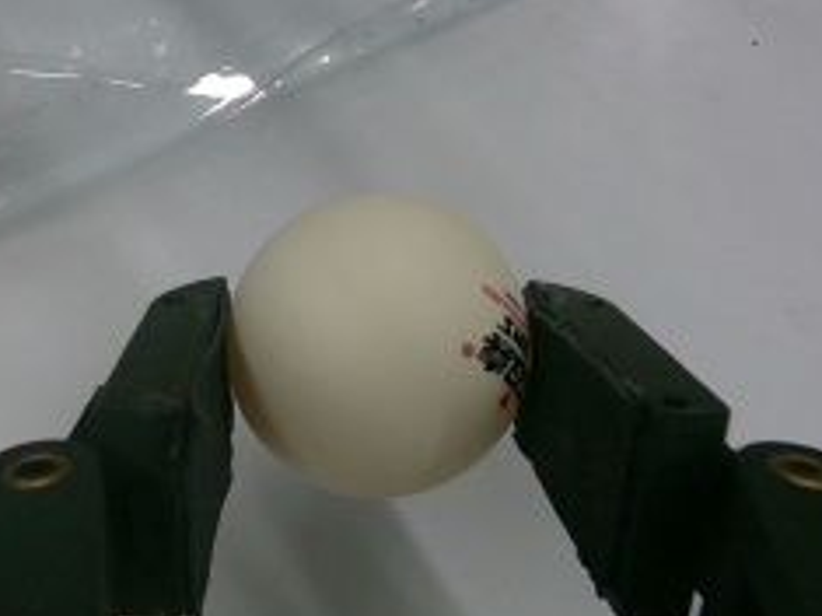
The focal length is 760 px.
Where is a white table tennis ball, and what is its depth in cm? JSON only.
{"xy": [379, 348], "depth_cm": 7.5}
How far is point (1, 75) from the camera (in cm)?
18.2
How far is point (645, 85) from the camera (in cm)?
19.4
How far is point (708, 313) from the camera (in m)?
0.161
